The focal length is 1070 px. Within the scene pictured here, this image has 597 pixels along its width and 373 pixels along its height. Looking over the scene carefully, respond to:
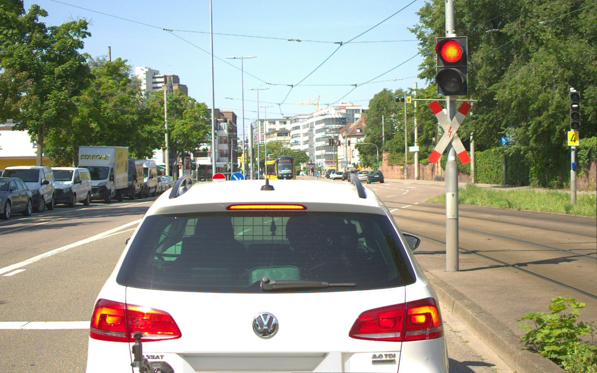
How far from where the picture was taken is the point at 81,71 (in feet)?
181

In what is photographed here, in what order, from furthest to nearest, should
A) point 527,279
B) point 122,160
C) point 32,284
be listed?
point 122,160 → point 32,284 → point 527,279

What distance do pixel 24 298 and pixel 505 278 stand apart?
5.79 m

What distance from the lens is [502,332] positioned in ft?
29.1

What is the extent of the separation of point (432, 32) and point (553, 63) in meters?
12.3

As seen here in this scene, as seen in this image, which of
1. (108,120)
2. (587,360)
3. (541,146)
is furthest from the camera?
(108,120)

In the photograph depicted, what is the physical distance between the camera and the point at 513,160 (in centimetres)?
6916

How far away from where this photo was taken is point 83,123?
64.8 meters

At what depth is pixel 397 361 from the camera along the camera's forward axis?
444cm

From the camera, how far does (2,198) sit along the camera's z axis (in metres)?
36.9

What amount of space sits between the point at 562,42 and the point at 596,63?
2.34 m

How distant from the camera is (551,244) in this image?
18575 millimetres

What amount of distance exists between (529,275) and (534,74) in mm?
40615

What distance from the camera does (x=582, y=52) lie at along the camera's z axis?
52.1m

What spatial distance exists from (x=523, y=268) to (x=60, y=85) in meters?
43.4

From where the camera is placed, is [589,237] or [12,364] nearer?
[12,364]

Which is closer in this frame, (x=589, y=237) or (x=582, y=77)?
(x=589, y=237)

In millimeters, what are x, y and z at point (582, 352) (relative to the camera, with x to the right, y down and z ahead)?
(2002, 1175, 7447)

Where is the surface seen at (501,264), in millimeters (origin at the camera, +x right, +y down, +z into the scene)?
(2860, 1141, 14877)

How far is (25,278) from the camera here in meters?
15.0

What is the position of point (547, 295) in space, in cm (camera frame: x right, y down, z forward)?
(265, 119, 1126)

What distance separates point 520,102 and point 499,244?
1396 inches

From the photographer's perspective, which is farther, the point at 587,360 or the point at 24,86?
the point at 24,86
